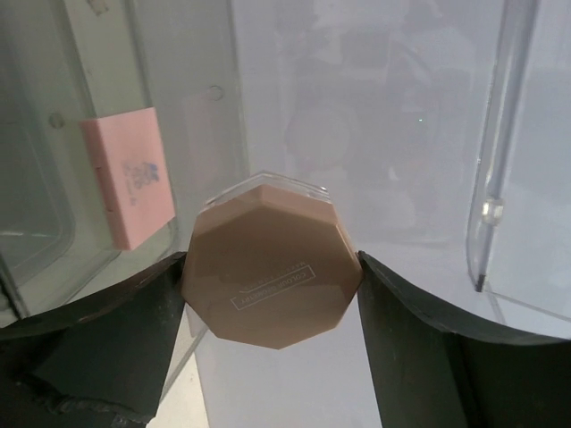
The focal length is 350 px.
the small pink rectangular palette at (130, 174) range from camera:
7.7 in.
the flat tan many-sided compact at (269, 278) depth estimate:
4.8 in.
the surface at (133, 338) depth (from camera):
3.7 in.
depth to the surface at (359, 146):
8.5 in.
